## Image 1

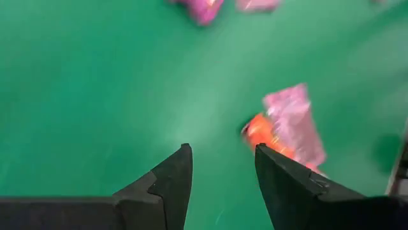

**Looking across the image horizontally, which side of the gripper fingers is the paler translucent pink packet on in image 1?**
right

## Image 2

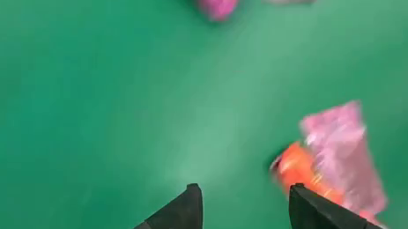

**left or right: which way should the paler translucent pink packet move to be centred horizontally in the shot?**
left

